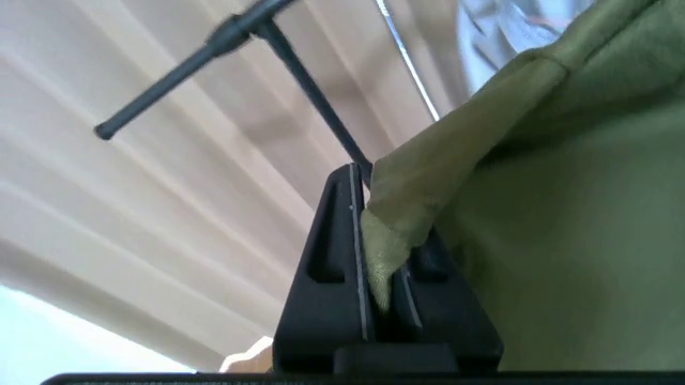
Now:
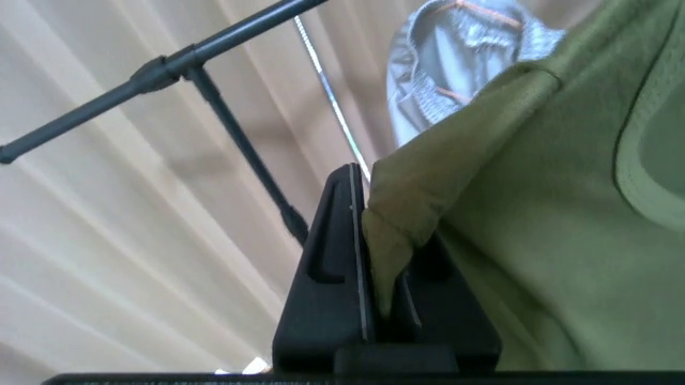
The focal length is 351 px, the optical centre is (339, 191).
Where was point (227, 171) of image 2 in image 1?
[296, 133]
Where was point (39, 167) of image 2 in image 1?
[129, 142]
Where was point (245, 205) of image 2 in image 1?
[316, 167]
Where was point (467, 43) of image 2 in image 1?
out of view
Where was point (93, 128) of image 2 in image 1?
[170, 103]
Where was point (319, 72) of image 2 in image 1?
[386, 16]
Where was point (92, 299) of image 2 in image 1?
[186, 262]
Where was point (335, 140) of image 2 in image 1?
[405, 91]
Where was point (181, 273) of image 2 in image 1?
[260, 236]
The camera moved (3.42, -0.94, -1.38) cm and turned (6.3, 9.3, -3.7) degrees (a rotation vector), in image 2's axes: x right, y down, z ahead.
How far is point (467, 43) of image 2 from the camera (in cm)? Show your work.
Same point in image 1: out of view, so can't triangulate
Depth: about 36.2 cm
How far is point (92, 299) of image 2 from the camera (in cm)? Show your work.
Same point in image 1: (186, 262)
Lens distortion: small
With the camera's turn undone = (186, 262) rotated by (-6.3, -9.3, 3.7) degrees = (100, 299)
Shift in x = 100 - 92 = 8 px, too small to triangulate
Depth: about 90.3 cm
